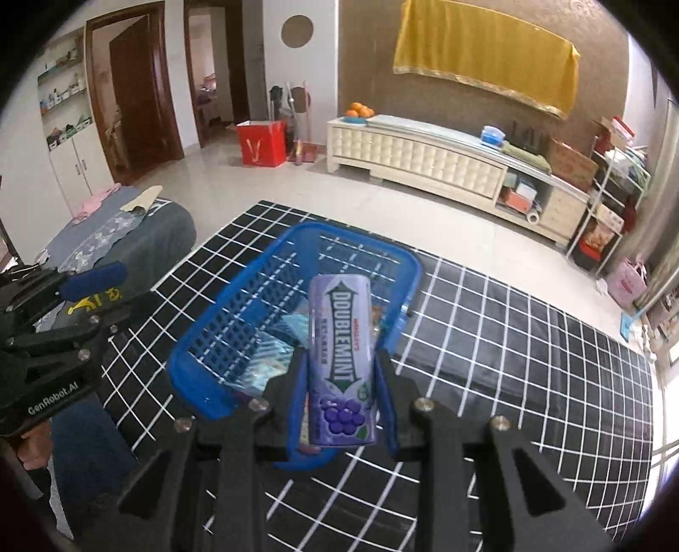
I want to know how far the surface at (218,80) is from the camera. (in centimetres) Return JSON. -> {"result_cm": 235.6}
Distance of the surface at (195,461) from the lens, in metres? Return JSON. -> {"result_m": 0.053}
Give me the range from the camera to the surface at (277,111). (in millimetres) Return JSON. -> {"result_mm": 1693}
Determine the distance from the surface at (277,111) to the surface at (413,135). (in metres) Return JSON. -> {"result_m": 1.157}
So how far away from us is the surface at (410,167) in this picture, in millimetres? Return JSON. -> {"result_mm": 1415}
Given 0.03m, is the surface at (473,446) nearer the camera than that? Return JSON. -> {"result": false}
